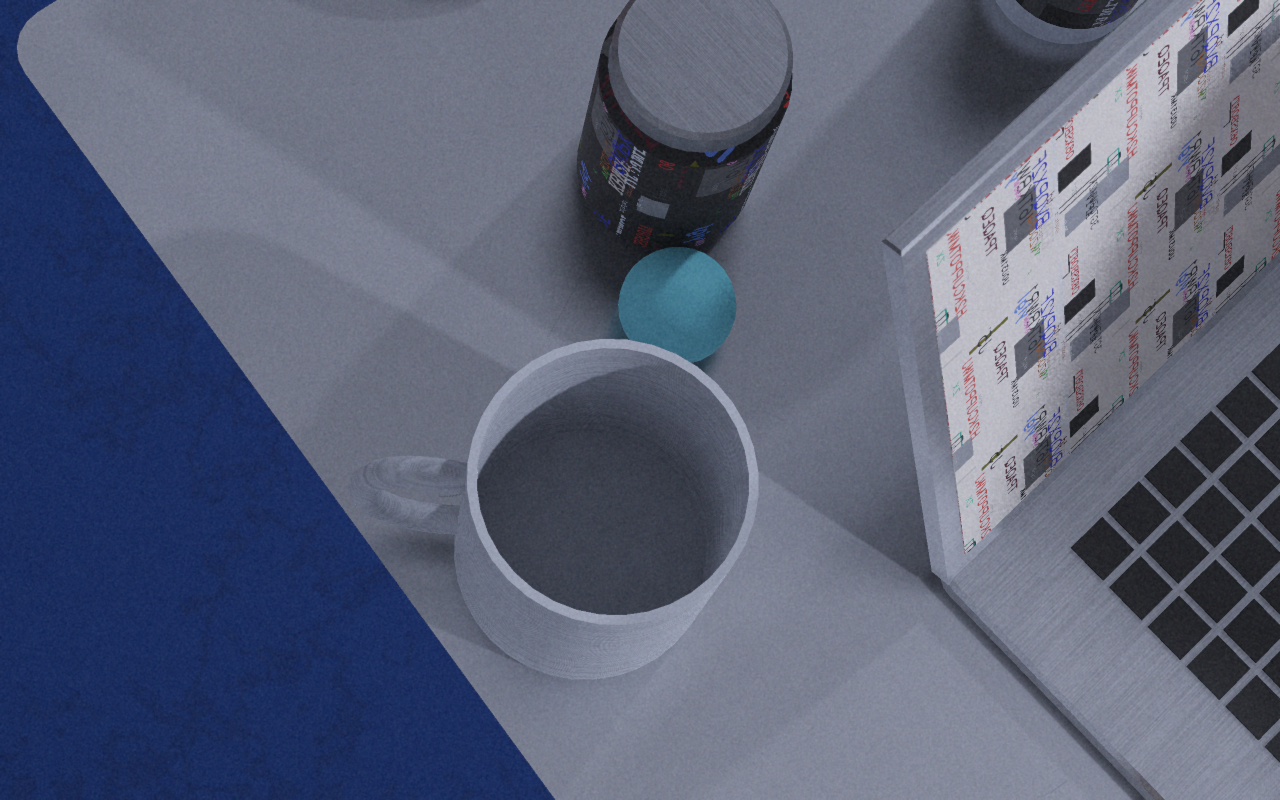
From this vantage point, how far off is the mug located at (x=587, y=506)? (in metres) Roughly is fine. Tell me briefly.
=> Approximately 0.94 m.
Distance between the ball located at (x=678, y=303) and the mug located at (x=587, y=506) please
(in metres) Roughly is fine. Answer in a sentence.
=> It comes to 0.08 m.
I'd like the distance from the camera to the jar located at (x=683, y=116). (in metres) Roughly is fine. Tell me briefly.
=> About 0.86 m.
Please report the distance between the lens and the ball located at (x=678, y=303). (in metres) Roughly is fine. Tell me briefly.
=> Roughly 0.92 m.
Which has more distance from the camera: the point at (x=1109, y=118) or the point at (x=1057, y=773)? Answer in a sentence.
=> It would be the point at (x=1057, y=773).
